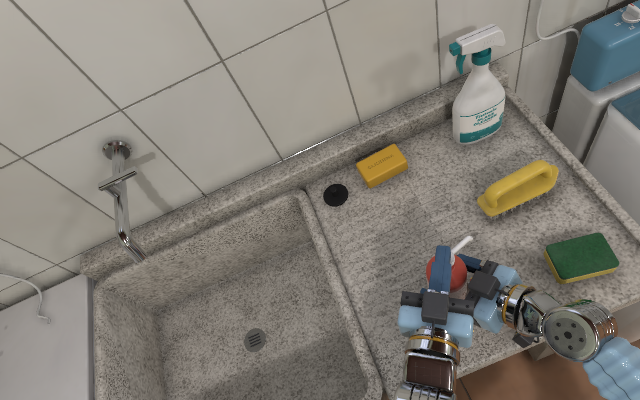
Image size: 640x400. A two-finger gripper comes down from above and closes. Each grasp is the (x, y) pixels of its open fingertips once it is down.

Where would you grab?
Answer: [[567, 238], [591, 283]]

